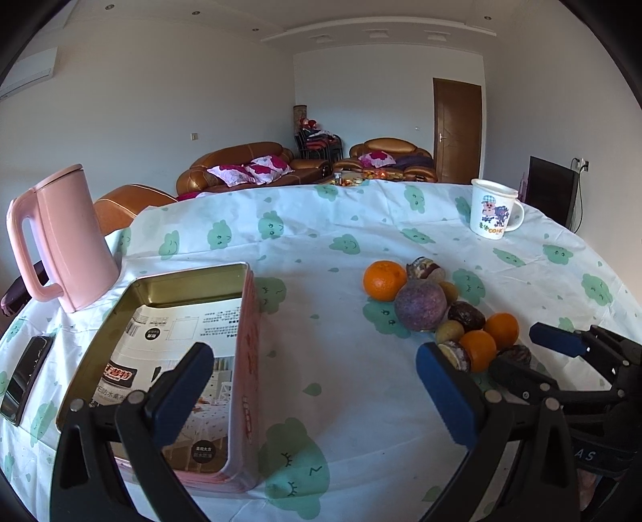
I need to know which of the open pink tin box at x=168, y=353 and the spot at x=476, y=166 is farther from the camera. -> the spot at x=476, y=166
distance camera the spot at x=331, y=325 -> 0.22 metres
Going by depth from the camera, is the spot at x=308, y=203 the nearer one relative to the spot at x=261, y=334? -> no
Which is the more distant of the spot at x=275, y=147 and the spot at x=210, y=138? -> the spot at x=275, y=147
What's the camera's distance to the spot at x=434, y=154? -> 3.55 metres
